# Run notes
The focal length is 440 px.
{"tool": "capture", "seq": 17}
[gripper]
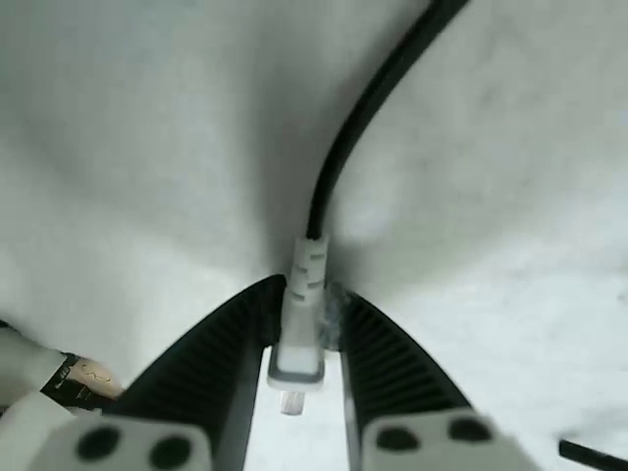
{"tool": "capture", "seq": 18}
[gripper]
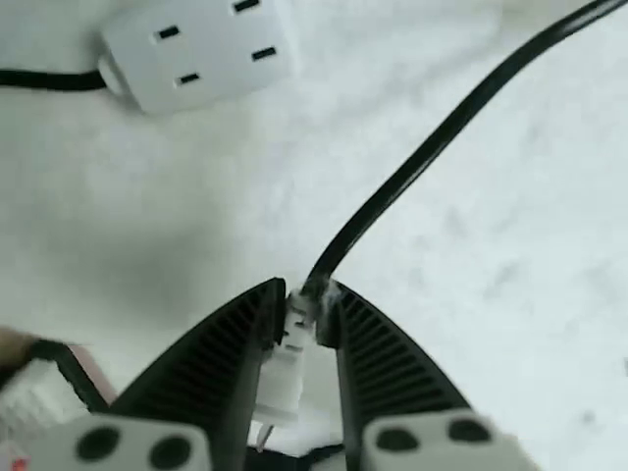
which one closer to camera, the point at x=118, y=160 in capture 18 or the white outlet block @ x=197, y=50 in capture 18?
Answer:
Depth-wise, of the point at x=118, y=160 in capture 18 and the white outlet block @ x=197, y=50 in capture 18, the nearer is the white outlet block @ x=197, y=50 in capture 18.
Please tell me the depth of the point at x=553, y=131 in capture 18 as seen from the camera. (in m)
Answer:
The point at x=553, y=131 in capture 18 is at a depth of 0.155 metres.
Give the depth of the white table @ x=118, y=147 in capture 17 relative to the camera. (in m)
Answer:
From the lens, the white table @ x=118, y=147 in capture 17 is about 0.116 metres away.
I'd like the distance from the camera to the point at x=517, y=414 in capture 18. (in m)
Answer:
The depth of the point at x=517, y=414 in capture 18 is 0.233 metres.
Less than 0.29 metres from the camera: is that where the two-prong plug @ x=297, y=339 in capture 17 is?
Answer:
Yes
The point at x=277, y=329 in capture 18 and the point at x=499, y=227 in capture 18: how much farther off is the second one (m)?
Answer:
The point at x=499, y=227 in capture 18 is farther from the camera than the point at x=277, y=329 in capture 18 by 0.051 metres.
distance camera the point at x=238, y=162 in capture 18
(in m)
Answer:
The distance from the camera to the point at x=238, y=162 in capture 18 is 0.161 metres.
